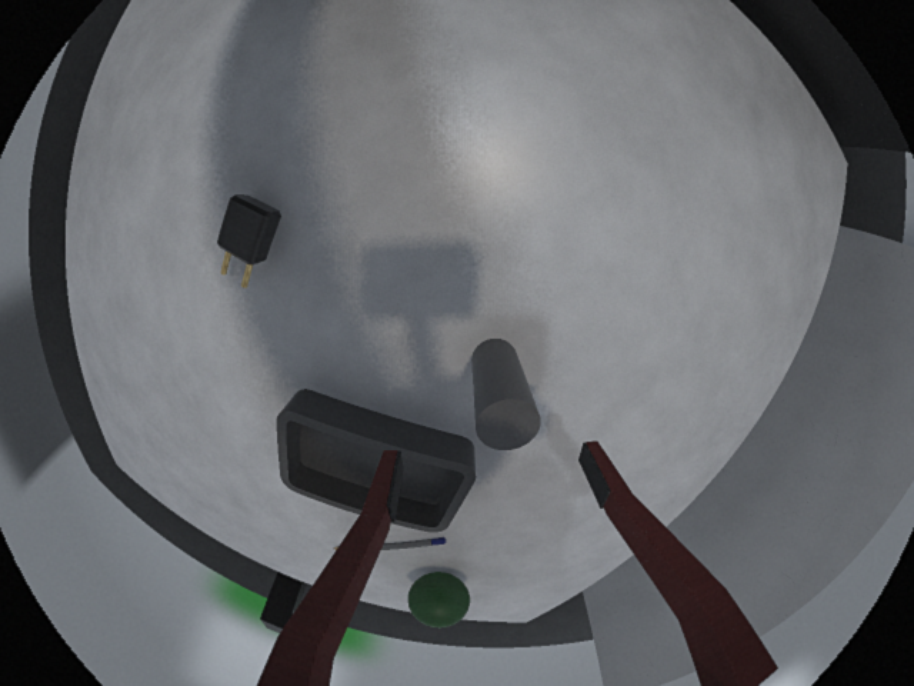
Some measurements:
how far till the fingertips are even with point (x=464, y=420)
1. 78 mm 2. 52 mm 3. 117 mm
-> 1
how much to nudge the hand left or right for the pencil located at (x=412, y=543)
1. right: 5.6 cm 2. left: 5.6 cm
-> 2
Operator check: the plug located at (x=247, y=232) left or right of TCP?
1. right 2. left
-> 2
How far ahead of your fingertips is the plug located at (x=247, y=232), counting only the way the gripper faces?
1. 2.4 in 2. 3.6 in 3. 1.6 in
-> 1
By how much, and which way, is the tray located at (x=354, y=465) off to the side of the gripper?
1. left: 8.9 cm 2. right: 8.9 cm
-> 1
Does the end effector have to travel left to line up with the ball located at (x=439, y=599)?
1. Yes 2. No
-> 1
